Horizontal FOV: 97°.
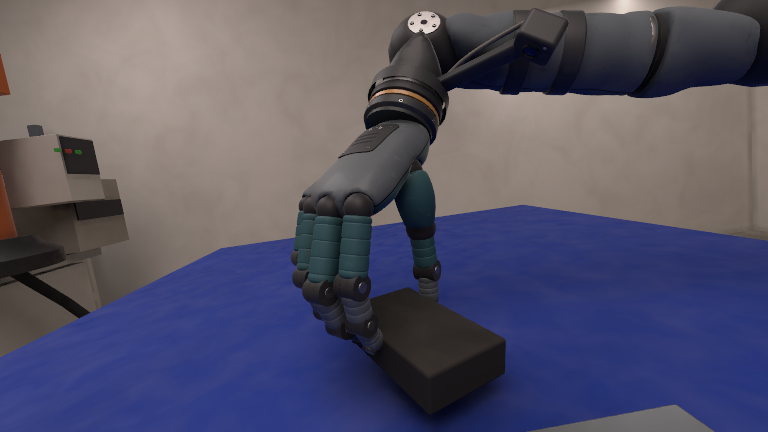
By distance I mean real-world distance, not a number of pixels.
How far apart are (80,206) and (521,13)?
2.404 meters

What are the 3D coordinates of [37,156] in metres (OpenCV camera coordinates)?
(-1.638, -0.281, 1.622)

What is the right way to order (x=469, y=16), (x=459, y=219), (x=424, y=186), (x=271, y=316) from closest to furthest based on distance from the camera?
1. (x=424, y=186)
2. (x=469, y=16)
3. (x=271, y=316)
4. (x=459, y=219)

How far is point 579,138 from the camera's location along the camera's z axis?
3.035 metres

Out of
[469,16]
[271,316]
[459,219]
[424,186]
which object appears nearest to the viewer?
[424,186]

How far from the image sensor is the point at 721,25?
0.234 metres

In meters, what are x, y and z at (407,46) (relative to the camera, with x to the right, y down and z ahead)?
(0.018, -0.131, 0.265)

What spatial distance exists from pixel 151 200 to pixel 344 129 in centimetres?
168.8

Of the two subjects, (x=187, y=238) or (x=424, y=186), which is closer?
(x=424, y=186)

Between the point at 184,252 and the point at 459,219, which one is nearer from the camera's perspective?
the point at 459,219

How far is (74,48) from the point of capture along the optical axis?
8.721 ft

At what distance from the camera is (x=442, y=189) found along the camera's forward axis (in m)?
2.990

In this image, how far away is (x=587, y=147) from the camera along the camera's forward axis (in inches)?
120.03

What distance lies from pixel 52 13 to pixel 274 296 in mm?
3620

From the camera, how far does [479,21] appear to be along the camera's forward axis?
0.268 m

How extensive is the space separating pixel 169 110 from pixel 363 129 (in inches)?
61.45

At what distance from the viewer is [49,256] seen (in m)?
1.467

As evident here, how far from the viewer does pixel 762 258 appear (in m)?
0.363

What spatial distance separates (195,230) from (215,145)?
0.728 metres

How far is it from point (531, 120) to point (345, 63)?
166.3cm

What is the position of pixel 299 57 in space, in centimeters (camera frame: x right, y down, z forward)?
(-68.7, -128.8, 278.9)

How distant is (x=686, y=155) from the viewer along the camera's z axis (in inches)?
123.10

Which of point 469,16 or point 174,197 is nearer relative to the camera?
point 469,16
